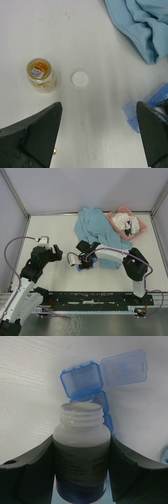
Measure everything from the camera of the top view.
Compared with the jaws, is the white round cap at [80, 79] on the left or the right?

My answer: left.

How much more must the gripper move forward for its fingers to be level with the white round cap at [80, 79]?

About 0.148 m.

